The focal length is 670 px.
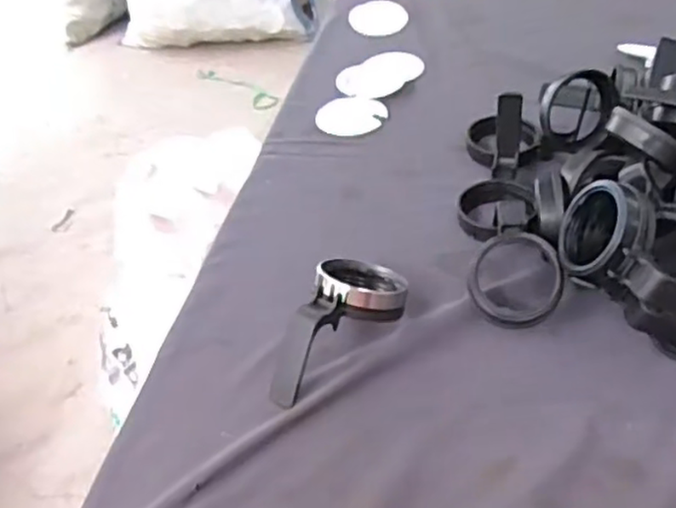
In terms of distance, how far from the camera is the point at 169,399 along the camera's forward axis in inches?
19.02

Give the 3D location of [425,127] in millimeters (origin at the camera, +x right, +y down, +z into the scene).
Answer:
(95, -132, 736)

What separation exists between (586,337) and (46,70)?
207.8 centimetres

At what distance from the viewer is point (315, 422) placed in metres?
0.455

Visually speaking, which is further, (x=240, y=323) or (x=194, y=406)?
(x=240, y=323)

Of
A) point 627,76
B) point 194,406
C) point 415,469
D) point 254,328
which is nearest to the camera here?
point 415,469

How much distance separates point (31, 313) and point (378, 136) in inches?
35.61

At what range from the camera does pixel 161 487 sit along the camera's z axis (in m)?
0.426

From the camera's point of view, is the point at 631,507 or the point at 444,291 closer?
the point at 631,507

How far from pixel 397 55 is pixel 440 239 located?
32.3cm

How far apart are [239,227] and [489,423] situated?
31.1cm

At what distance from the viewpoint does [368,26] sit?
93.6cm

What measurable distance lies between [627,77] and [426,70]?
258 millimetres

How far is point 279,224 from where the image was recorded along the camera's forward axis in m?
0.623

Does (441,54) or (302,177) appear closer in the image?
(302,177)

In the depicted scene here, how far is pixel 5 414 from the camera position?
43.71 inches

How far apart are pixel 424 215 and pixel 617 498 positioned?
1.049ft

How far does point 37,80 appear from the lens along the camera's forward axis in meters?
2.131

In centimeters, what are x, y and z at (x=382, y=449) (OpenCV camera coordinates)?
(3.0, 12.8, 42.8)

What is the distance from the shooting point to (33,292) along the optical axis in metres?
1.378

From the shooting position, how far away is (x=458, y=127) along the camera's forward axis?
73.5 cm

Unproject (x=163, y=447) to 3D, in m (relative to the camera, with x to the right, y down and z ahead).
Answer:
(-0.118, 0.131, 0.452)

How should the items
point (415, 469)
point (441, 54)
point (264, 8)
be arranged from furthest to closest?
point (264, 8) → point (441, 54) → point (415, 469)
